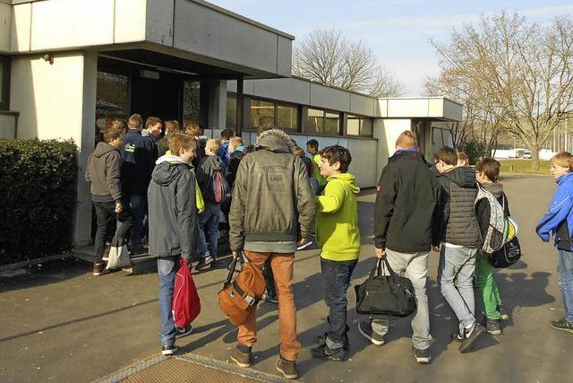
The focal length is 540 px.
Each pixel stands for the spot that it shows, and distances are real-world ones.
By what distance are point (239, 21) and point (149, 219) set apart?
4.97 meters

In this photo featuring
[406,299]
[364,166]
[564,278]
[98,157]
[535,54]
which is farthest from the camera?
[535,54]

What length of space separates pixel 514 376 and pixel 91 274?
198 inches

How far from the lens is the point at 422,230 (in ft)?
14.6

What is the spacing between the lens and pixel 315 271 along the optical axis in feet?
25.0

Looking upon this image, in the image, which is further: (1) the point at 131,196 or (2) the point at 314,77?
(2) the point at 314,77

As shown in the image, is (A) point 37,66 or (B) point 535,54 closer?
(A) point 37,66

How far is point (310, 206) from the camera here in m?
4.12

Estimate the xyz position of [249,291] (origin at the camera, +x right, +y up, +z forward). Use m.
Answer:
(-0.28, -0.76, 4.07)

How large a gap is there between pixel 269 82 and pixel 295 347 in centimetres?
1116

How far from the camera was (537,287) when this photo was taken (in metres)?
7.18

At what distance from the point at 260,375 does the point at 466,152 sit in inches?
1192

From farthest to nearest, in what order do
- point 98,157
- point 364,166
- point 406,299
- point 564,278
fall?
point 364,166
point 98,157
point 564,278
point 406,299

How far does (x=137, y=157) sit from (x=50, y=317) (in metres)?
2.52

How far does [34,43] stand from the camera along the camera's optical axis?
302 inches

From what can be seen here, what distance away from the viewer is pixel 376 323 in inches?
192

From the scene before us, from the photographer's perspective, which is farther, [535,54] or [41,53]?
[535,54]

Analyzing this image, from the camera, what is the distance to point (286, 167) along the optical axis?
13.6ft

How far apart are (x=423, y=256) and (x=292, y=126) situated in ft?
38.8

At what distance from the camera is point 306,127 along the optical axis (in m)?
16.7

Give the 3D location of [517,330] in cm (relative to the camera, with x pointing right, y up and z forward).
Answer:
(234, -141, 546)

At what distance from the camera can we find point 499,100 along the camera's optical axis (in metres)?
39.1

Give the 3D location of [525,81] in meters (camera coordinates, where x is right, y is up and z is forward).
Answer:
(18.04, 8.30, 40.53)
